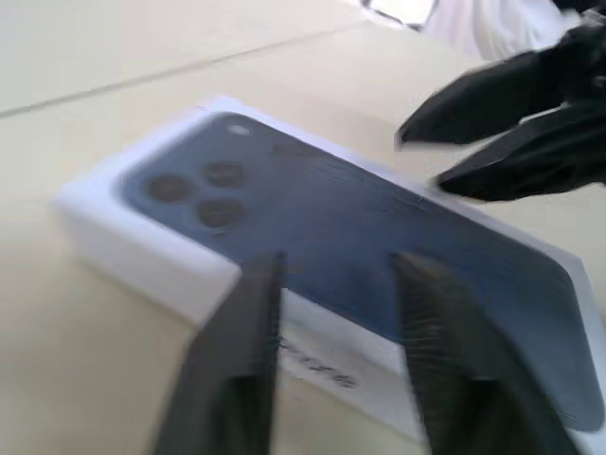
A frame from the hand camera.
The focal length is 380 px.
Operator: Please estimate how far the spot at pixel (297, 295) lies from the spot at pixel (544, 246). Give it in cm. Leave out the unit.
Robot: 11.8
Operator: For the spot at pixel (500, 41) and the spot at pixel (157, 260), which is farther from the camera?
Robot: spot at pixel (500, 41)
Operator: distance camera the spot at pixel (139, 206)
Give it in cm. Leave out the unit.
Robot: 11.7
Operator: What's the distance to the spot at pixel (297, 295) from the camera position? Give it in cm. Leave out the unit.
Robot: 10.7
Operator: Which of the two, the spot at pixel (430, 26) or the spot at pixel (544, 246), is further from the camera?
Robot: spot at pixel (430, 26)
